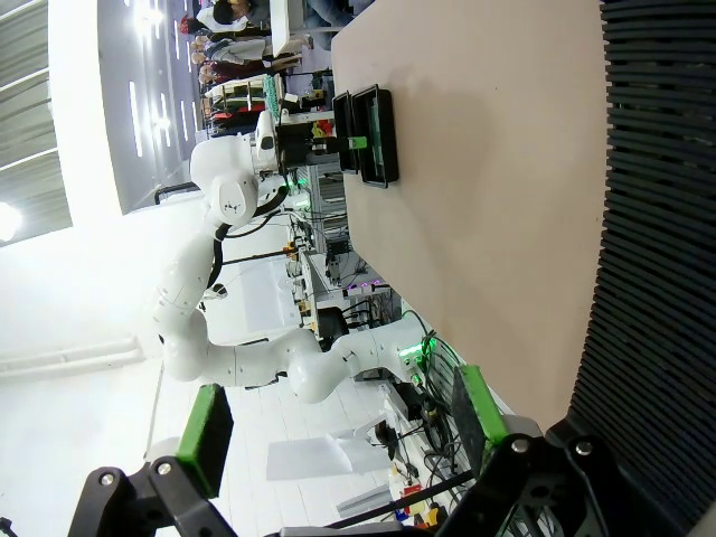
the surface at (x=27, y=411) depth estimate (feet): 11
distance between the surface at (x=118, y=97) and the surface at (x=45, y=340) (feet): 9
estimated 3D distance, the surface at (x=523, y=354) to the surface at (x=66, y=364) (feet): 16
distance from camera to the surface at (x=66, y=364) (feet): 12
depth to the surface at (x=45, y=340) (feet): 12
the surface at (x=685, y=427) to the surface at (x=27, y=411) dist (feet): 17
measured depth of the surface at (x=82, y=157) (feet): 10
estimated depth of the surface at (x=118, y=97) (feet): 11
